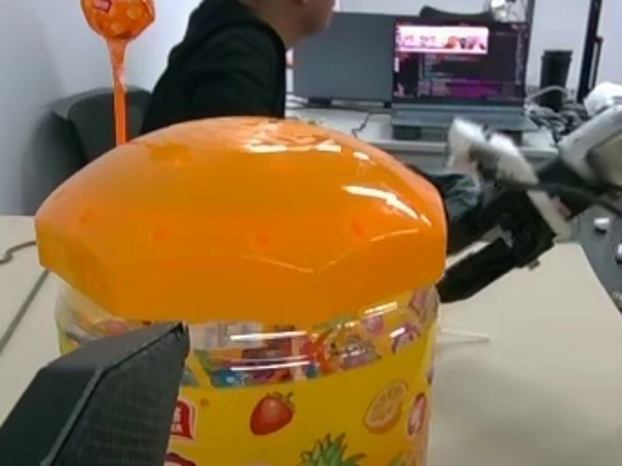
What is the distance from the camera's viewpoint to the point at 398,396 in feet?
0.719

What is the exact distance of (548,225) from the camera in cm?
45.8

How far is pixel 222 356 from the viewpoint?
206mm

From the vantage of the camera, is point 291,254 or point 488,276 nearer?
point 291,254

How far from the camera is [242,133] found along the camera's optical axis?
24.1 centimetres

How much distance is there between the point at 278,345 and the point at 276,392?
0.014 metres

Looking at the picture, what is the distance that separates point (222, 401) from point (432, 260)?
2.93 inches

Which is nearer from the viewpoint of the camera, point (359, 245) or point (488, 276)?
point (359, 245)

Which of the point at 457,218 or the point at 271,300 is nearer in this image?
the point at 271,300

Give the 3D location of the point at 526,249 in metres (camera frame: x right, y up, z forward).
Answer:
(0.143, -0.011, 0.466)

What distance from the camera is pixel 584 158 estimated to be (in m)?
0.445

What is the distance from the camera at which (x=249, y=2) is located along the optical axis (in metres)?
1.224

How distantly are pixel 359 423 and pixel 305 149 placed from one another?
86mm

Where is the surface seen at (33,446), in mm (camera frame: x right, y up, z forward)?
(-25, -19, 66)

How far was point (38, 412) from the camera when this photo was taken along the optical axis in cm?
7.0

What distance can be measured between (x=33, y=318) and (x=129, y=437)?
558 mm

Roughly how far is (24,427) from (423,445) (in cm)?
19.8

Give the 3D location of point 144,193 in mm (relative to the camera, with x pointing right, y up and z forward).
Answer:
(-49, 11, 222)

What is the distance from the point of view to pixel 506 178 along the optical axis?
45.5 centimetres

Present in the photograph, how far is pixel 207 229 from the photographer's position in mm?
205

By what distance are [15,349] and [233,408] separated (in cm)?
39.3
